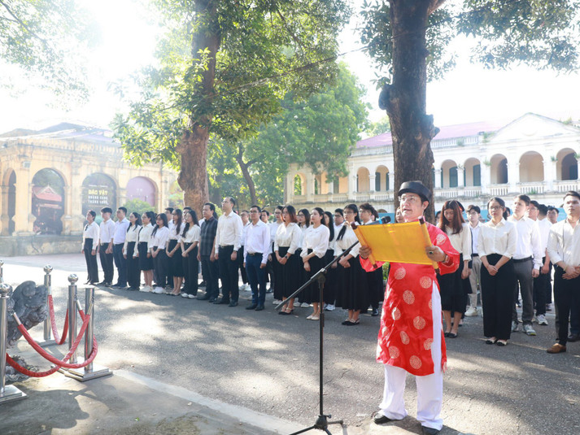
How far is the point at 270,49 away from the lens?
13483 mm

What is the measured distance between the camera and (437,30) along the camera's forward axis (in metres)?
10.8

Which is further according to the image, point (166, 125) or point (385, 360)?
point (166, 125)

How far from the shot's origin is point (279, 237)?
8.30 metres

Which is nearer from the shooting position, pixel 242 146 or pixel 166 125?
pixel 166 125

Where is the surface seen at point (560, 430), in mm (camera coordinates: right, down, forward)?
(2032, 1599, 3285)

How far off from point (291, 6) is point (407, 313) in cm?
1142

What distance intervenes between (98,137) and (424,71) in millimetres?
24465

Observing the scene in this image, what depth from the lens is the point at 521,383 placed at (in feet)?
14.1

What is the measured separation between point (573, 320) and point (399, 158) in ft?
11.9

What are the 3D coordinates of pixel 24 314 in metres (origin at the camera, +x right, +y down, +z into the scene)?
(-2.67, 0.98, 4.52)

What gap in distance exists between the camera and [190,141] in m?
12.3

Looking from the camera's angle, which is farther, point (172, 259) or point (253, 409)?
point (172, 259)

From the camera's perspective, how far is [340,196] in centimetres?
3858

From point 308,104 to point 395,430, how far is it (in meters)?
26.0

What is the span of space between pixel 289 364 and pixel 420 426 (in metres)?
1.88

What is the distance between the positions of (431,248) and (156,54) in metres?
13.2

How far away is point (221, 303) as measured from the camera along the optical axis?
29.4 feet

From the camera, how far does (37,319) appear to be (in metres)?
4.66

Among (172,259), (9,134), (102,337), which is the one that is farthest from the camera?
(9,134)

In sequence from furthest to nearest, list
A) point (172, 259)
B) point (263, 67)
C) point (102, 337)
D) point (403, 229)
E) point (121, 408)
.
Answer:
point (263, 67), point (172, 259), point (102, 337), point (121, 408), point (403, 229)

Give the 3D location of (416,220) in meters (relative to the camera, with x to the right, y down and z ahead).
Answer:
(0.98, 0.03, 3.41)

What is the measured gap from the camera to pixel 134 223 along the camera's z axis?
11.3 m
